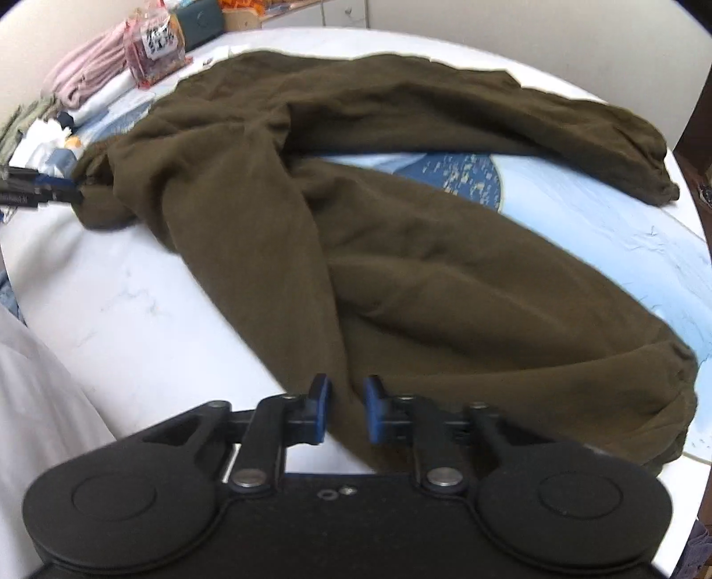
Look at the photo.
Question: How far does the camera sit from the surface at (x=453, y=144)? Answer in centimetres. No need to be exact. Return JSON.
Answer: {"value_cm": 26}

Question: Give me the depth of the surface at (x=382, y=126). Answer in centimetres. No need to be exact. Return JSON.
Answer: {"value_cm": 26}

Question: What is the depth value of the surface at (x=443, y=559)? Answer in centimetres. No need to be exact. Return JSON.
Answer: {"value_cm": 4}

